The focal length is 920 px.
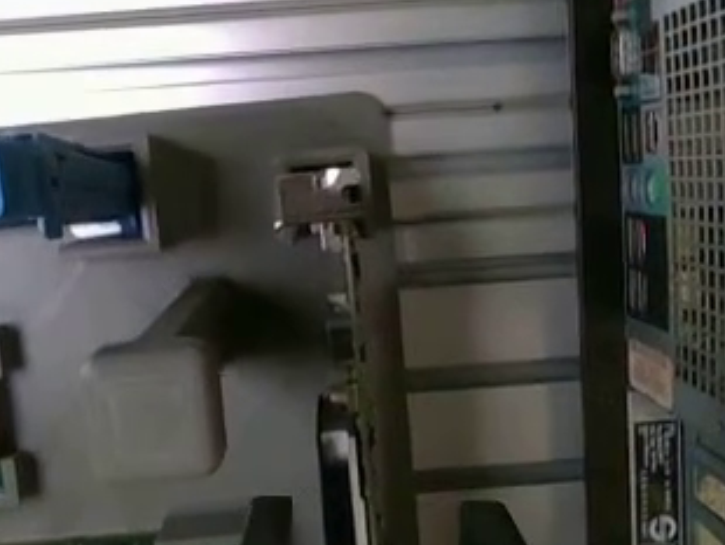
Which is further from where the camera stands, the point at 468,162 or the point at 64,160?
the point at 468,162

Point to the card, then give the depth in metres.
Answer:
(349, 520), 0.267 metres

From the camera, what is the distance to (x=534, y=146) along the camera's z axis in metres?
0.342

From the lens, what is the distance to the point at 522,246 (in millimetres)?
346

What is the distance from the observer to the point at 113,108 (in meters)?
0.333

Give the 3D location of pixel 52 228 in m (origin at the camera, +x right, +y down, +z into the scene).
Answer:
(-0.070, -0.010, 0.204)

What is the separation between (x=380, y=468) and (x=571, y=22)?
0.564 ft

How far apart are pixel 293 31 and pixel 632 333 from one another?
0.161 meters

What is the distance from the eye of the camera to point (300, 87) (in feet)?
1.100

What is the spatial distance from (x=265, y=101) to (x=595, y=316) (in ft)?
0.461

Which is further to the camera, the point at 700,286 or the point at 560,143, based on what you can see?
the point at 560,143

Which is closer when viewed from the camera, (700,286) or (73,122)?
(700,286)

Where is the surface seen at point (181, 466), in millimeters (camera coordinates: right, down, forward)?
(-39, 42, 196)

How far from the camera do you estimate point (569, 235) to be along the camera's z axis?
34.6 centimetres

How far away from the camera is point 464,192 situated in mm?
343

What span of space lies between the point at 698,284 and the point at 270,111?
6.10 inches

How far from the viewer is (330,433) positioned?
267 mm

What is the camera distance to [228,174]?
33.0 cm

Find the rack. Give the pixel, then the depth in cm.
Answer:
(157, 405), 19.4 cm
